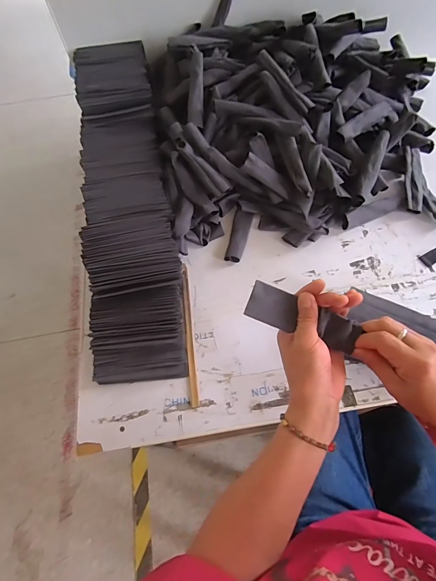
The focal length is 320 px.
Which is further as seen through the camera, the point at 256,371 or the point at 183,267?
the point at 183,267

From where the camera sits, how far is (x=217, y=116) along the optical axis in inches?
27.00

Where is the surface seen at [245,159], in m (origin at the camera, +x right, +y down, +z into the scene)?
(0.053, -0.252, 0.622)

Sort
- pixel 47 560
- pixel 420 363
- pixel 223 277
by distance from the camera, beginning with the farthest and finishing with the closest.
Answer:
pixel 47 560 > pixel 223 277 > pixel 420 363

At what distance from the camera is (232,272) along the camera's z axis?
0.641 m

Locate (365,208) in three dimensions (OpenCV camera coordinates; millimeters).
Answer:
(301, -167, 663)

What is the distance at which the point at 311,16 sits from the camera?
0.685 m

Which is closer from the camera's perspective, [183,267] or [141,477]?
[183,267]

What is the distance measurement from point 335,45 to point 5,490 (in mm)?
1629

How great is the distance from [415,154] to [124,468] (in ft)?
4.256

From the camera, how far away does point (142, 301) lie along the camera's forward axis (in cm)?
55.7

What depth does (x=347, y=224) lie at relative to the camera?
654 millimetres

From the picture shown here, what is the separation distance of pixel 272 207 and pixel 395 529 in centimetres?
55.3

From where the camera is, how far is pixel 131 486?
115.5cm

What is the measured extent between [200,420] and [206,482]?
0.796m

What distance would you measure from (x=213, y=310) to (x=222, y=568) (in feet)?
1.222

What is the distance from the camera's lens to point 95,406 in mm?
531

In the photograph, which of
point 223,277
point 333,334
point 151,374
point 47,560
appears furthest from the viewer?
point 47,560

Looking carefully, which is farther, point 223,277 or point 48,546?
point 48,546

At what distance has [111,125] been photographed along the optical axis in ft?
2.316

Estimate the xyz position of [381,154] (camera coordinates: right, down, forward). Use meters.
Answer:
(0.320, -0.266, 0.636)

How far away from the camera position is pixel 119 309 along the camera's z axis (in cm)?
55.5

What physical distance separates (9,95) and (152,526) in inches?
97.74
